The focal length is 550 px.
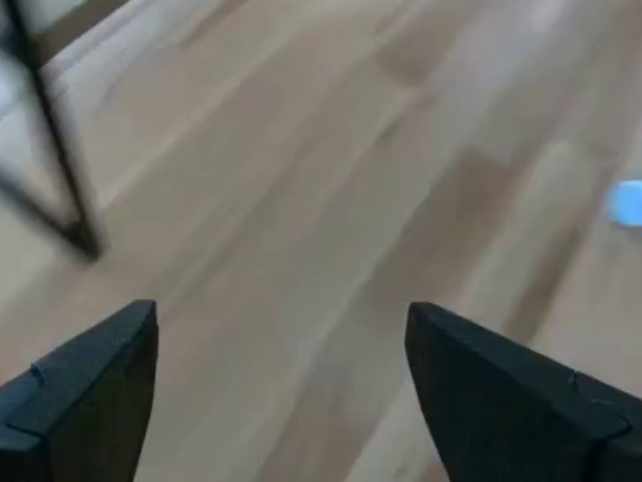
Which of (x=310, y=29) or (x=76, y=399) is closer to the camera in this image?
(x=76, y=399)

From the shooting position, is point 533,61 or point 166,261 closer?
point 166,261

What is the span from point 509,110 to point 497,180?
6.0cm

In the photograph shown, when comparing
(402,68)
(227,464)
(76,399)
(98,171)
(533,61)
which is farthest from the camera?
(533,61)

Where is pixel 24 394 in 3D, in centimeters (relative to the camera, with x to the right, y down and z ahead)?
(-3.6, 1.9, 6.2)

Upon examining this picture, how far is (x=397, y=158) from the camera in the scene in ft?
1.109

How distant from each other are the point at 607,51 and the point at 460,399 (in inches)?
16.30

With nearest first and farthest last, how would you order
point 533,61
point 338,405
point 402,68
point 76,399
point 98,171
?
point 76,399
point 338,405
point 98,171
point 402,68
point 533,61

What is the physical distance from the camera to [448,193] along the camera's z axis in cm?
33.4

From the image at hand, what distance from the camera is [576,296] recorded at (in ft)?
1.048

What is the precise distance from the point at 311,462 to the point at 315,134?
0.185 m

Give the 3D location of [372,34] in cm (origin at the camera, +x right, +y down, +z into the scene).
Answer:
(3.4, -14.3, 38.4)

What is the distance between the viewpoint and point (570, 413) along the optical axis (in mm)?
70

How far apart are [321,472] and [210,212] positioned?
14.1cm

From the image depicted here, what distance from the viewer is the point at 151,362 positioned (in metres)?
0.095

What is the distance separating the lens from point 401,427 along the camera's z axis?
264 millimetres

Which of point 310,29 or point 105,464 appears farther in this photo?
point 310,29

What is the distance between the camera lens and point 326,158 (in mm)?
327

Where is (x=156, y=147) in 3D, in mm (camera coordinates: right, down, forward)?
(-95, -54, 305)

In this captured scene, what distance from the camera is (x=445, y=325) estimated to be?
97 mm

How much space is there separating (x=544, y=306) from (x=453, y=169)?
0.305 ft

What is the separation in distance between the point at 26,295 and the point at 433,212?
0.224 metres

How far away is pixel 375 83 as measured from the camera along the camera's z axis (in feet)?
1.192
